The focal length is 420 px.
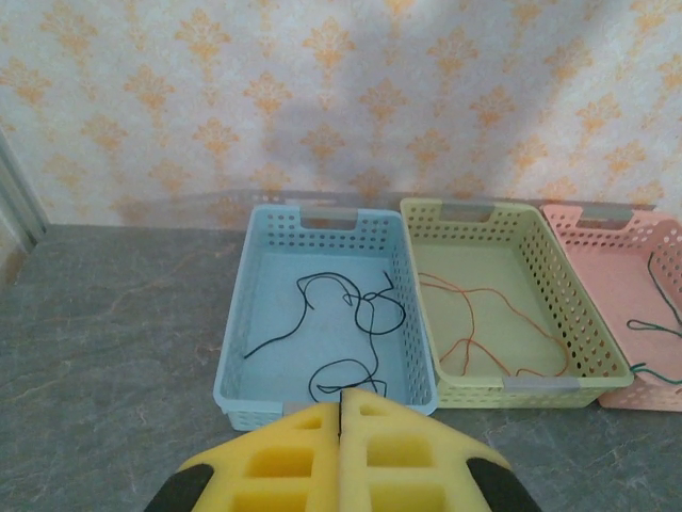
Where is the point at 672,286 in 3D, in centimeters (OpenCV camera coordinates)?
(49.8, 4.3, 61.4)

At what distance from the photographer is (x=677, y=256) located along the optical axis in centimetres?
61.1

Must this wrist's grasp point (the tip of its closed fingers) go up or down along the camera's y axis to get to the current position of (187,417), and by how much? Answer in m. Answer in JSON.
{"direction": "down", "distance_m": 0.138}

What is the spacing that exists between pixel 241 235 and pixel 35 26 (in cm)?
34.6

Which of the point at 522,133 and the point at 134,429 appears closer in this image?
the point at 134,429

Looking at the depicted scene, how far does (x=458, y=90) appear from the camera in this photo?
1.689ft

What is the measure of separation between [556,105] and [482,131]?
0.095 m

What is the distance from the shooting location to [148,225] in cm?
65.1

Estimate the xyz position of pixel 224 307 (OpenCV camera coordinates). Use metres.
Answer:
(-0.147, 0.067, 0.553)

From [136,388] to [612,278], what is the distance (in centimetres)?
67.5

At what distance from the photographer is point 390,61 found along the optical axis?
48.9 cm

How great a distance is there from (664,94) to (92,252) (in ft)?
2.623

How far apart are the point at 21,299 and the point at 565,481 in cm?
67.8

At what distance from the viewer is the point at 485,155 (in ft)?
1.909

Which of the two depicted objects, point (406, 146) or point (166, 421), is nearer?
point (166, 421)

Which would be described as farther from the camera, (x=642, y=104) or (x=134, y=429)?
(x=642, y=104)

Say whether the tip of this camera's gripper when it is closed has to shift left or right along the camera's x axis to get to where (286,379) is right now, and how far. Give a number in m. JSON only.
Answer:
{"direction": "left", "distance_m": 0.059}

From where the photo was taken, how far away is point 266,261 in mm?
609

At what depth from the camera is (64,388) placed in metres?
0.460

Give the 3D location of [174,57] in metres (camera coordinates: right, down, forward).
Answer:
(-0.186, -0.230, 0.478)

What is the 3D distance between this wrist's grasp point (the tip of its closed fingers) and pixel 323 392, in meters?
0.400

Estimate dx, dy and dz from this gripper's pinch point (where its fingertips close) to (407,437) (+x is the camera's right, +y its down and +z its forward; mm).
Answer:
(11, -4, -22)

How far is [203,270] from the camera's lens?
597 millimetres

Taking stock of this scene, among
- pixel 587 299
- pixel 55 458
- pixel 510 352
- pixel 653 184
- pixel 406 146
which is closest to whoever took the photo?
pixel 55 458

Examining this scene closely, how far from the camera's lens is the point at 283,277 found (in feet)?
1.940

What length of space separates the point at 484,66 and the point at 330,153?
8.51 inches

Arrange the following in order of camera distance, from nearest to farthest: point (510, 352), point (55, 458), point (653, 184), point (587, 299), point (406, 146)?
point (55, 458) → point (587, 299) → point (510, 352) → point (406, 146) → point (653, 184)
